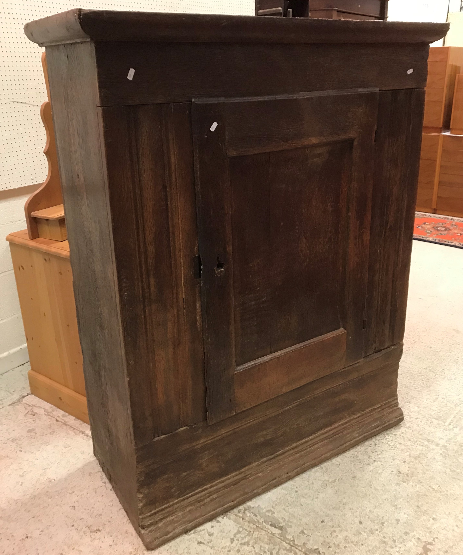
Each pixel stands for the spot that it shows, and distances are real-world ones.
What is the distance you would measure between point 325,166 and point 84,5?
129 centimetres

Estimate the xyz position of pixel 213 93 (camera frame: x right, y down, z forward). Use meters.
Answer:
(-0.04, -0.40, 1.13)

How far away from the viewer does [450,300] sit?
2740 millimetres

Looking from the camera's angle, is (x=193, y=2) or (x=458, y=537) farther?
(x=193, y=2)

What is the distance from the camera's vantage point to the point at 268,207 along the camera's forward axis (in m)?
1.31

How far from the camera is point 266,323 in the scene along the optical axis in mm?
1411

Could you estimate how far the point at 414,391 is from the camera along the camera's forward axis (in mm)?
2000

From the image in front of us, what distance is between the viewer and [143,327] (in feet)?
3.97

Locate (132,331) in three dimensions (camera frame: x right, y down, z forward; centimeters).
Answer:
(-23, 12, 120)

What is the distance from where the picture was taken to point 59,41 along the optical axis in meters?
1.11

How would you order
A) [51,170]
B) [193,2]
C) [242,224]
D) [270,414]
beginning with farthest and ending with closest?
[193,2] > [51,170] > [270,414] > [242,224]

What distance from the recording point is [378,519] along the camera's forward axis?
1.42 metres

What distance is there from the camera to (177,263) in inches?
47.4

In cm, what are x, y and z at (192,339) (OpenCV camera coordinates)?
(-9, 15, 129)

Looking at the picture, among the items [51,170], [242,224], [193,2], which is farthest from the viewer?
[193,2]

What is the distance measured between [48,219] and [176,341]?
31.3 inches

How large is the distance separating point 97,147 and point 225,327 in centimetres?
53

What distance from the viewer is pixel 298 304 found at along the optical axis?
1.46m

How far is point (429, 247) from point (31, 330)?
2612 millimetres

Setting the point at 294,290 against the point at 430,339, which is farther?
the point at 430,339

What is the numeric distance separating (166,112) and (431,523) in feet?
4.07

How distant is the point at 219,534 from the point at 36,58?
175 cm

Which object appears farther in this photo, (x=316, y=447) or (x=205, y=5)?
(x=205, y=5)
